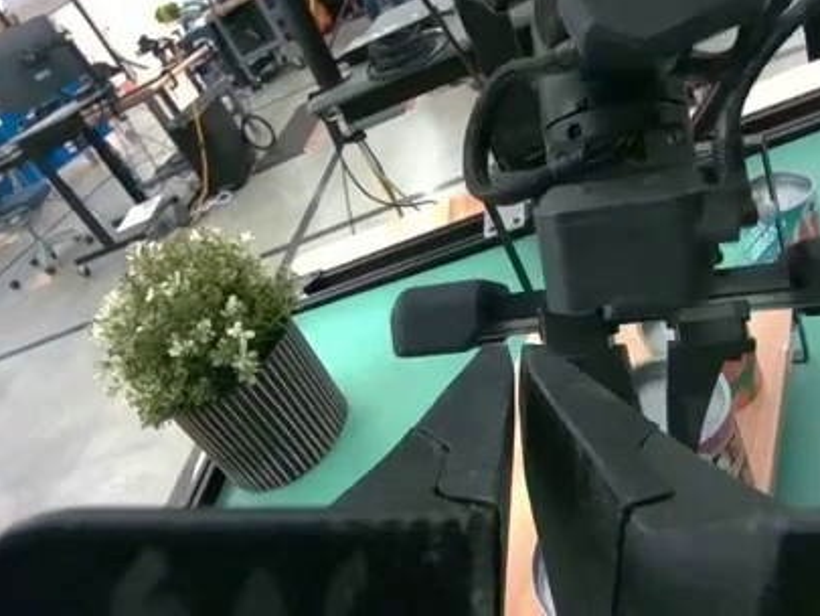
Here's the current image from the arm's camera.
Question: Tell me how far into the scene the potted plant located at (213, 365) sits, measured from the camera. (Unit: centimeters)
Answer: Depth: 51.3 cm.

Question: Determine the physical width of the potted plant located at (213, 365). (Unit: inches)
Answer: 6.2 in, roughly.

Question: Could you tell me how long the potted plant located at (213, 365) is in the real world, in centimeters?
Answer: Best guess, 23.0 cm.

